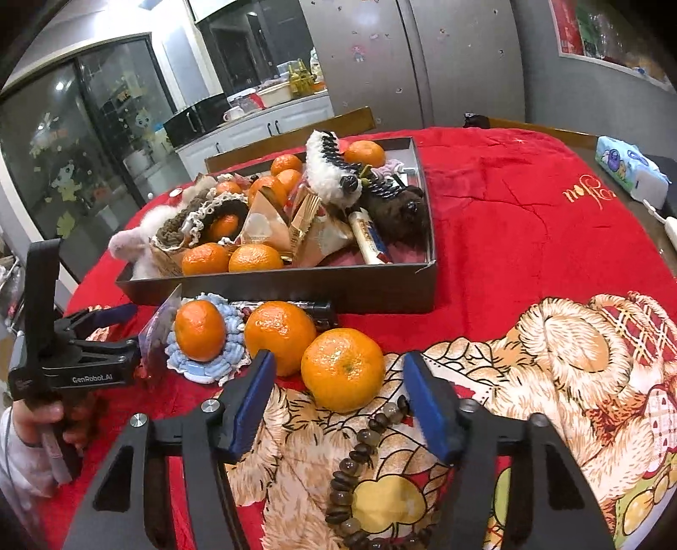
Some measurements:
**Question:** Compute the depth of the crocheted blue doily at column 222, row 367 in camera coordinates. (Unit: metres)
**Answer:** Approximately 0.146 metres

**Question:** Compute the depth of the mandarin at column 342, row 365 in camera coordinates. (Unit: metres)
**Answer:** Approximately 0.110 metres

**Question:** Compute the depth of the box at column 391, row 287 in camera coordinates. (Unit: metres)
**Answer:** Approximately 0.135 metres

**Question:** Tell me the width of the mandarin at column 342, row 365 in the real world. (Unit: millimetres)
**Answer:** Approximately 37 millimetres

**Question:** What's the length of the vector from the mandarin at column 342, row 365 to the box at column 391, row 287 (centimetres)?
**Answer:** Approximately 5.0 centimetres

